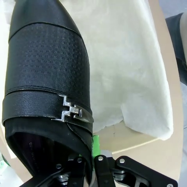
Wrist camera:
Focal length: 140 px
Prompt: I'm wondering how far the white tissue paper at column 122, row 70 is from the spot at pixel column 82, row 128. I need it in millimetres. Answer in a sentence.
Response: A string stretched from the spot at pixel column 82, row 128 to the white tissue paper at column 122, row 70 would measure 235 mm.

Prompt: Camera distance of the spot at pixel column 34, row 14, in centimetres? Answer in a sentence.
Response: The depth of the spot at pixel column 34, row 14 is 11.3 cm.

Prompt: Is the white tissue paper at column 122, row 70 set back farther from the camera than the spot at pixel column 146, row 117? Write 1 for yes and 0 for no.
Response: 1

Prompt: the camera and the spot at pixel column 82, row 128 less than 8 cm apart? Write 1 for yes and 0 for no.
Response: 0

